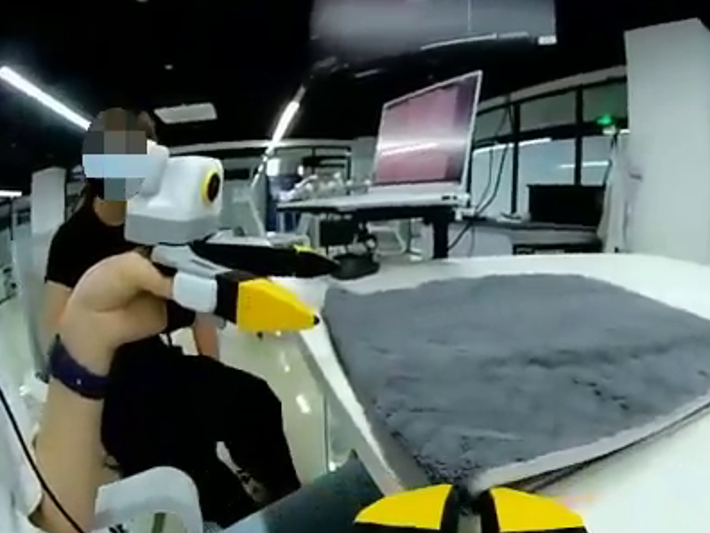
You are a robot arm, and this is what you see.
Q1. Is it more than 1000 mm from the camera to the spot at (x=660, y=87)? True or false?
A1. true

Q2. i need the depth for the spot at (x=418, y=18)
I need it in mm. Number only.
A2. 668

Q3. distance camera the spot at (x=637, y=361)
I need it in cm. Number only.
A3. 19.1

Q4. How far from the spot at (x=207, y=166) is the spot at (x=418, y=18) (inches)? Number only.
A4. 25.3

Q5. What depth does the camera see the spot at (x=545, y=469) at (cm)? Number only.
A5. 11.3

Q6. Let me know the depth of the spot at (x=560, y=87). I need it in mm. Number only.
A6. 3589

